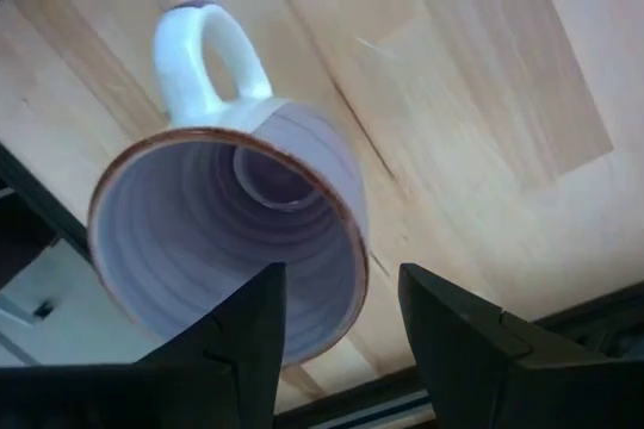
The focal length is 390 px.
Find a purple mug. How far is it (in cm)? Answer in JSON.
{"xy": [228, 197], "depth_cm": 19.2}
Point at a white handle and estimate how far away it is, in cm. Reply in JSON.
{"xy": [191, 23], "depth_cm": 10.7}
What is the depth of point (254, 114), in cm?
11.1
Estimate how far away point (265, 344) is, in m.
0.07
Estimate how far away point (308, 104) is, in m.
0.19
